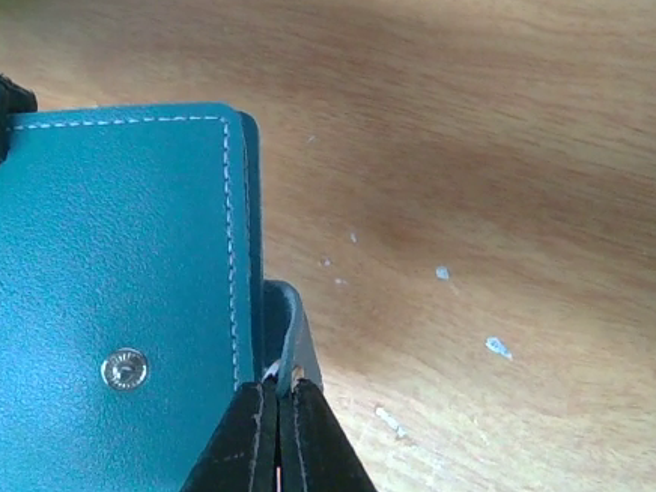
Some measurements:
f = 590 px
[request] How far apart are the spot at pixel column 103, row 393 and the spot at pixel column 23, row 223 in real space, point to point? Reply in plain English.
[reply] Roughly 38 millimetres in a straight line.
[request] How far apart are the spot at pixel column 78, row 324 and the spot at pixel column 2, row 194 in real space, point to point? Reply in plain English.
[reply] Roughly 31 millimetres in a straight line.
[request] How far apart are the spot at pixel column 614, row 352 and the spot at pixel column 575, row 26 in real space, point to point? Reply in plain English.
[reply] Roughly 105 millimetres in a straight line.
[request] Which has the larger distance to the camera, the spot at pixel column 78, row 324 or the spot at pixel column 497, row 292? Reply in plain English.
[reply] The more distant is the spot at pixel column 497, row 292.
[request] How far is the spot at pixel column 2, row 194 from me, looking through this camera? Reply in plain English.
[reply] Close to 113 millimetres.
